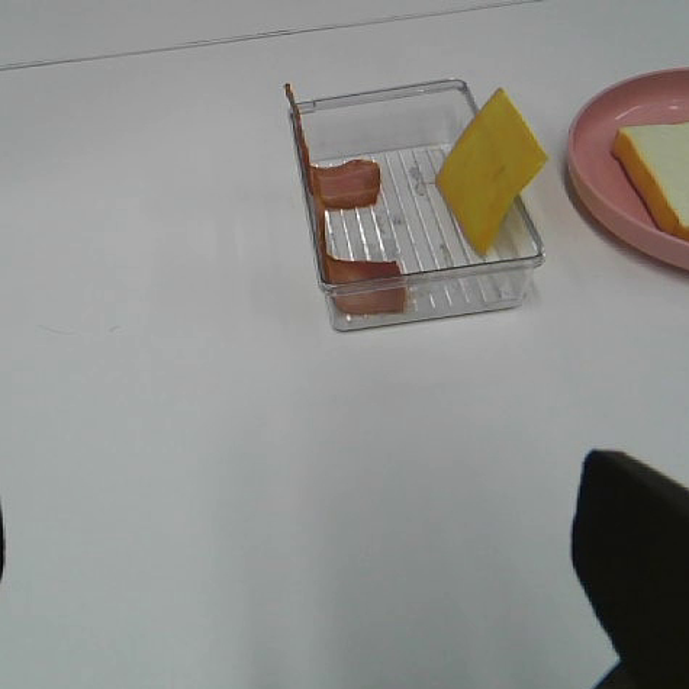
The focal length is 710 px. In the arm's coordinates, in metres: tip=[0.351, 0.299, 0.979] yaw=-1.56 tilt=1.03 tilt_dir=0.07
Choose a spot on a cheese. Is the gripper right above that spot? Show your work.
Cheese: at (498, 155)
Going straight down, the gripper lands: below the image
Offset right in the image ≈ 0.123 m
Offset up in the image ≈ 0.320 m
Image right, in the arm's axes = (cos(yaw), sin(yaw)) = (cos(-1.56), sin(-1.56)) = (0.011, -1.000)
Image up, in the arm's axes = (-sin(yaw), cos(yaw)) = (1.000, 0.011)
Move = offset right * image right + offset up * image up = 0.123 * (0.011, -1.000) + 0.320 * (1.000, 0.011) = (0.321, -0.119) m
New position = tip + move = (0.351, 0.299) + (0.321, -0.119) = (0.672, 0.180) m
Distance to move = sqrt(0.321^2 + (-0.119)^2) = 0.342 m
Lined up (within 0.02 m)? 0.342 >= 0.02, so no
